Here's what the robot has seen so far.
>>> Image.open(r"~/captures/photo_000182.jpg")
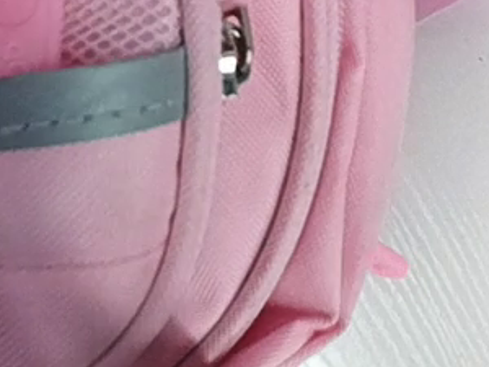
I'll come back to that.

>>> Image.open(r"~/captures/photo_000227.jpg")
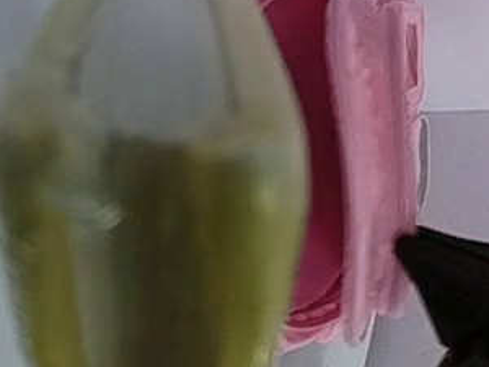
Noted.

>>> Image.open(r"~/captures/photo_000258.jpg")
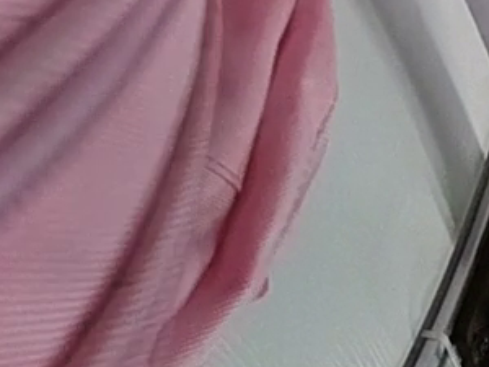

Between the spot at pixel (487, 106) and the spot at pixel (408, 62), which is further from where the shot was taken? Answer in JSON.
{"value": "spot at pixel (487, 106)"}
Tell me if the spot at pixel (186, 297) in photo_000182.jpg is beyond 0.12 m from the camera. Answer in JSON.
{"value": false}
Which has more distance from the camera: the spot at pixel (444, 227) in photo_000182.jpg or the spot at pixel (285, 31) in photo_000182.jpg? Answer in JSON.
{"value": "spot at pixel (444, 227) in photo_000182.jpg"}
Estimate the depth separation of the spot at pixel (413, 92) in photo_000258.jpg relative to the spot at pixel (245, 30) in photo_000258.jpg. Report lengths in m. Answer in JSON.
{"value_m": 0.182}
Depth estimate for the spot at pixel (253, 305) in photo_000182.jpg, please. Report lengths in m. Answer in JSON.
{"value_m": 0.106}
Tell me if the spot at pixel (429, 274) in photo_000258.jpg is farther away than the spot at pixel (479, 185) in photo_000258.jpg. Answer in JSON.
{"value": false}
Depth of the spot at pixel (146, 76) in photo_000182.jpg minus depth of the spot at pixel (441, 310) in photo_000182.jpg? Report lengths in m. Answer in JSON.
{"value_m": -0.139}
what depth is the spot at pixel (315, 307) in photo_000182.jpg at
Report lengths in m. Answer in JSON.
{"value_m": 0.116}
